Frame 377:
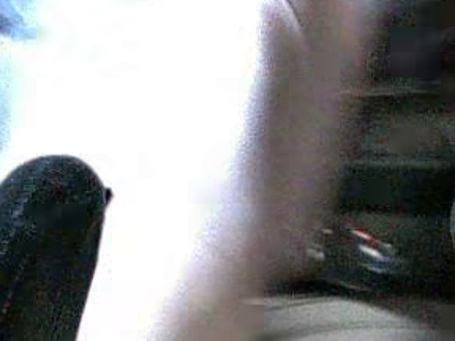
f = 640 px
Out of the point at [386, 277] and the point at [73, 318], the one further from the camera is the point at [386, 277].
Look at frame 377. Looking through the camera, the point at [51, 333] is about 3 inches away.
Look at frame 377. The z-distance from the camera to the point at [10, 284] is 3 inches.
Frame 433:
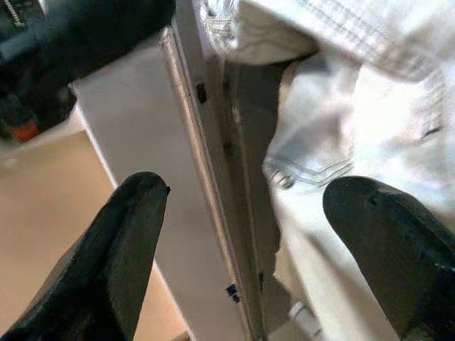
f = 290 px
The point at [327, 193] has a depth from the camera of 4 inches.
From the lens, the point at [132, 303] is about 3 inches away.
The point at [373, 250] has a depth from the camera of 3 inches.
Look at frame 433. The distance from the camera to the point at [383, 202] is 3 inches.
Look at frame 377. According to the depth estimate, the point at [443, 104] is 18 inches from the camera.
